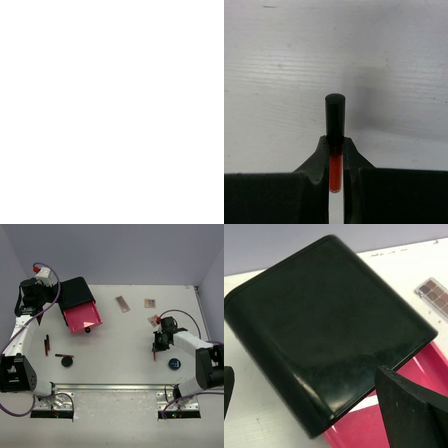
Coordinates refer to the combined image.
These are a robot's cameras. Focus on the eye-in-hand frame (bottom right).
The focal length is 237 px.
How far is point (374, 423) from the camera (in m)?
0.271
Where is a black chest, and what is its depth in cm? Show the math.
Location: (323, 325)
Edges: (263, 373), (378, 276)
Span in the image = √((378 - 263)² + (373 - 276)²) = 150 px
Real span ≈ 18.0 cm
Depth = focal length · real span / span in the image = 237 · 18.0 / 150 = 28.4 cm
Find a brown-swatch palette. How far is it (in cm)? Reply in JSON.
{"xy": [447, 305], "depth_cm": 48.5}
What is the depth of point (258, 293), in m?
0.274
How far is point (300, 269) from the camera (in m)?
0.287
